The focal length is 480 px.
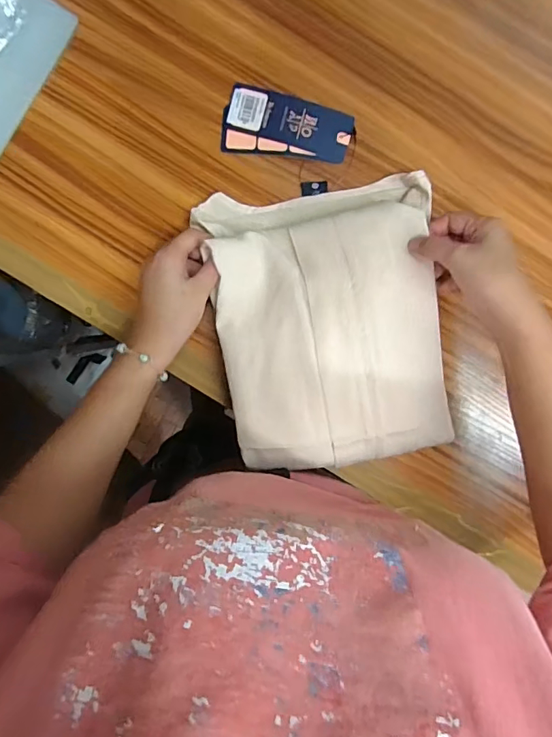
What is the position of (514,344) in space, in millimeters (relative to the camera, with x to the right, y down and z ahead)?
(178, -18, 358)

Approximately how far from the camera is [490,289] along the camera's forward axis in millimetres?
371

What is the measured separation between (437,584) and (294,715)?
0.294 ft

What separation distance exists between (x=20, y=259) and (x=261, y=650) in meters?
0.420

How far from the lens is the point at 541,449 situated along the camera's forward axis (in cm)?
34.7

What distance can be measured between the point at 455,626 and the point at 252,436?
0.846 ft

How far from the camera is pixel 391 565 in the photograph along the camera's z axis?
0.792ft

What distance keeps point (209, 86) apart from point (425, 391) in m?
0.357

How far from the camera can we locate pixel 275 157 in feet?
1.511

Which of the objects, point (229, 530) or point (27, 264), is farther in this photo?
point (27, 264)

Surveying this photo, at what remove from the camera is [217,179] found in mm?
463

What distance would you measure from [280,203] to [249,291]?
0.319 feet

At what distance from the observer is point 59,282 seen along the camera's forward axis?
0.463 m

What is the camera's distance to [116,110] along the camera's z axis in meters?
0.457

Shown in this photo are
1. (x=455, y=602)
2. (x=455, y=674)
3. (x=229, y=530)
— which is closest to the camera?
(x=455, y=674)

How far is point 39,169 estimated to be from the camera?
0.457 metres

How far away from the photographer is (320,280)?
43.1cm

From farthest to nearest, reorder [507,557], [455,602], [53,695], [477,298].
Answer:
[507,557]
[477,298]
[455,602]
[53,695]

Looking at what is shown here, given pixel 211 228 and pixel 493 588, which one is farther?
pixel 211 228

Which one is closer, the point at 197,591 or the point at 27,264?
the point at 197,591

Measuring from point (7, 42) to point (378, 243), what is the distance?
38.6cm

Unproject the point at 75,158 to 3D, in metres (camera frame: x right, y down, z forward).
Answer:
(-0.195, -0.204, 0.459)

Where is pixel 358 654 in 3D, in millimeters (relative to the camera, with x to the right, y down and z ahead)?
(35, 123, 206)
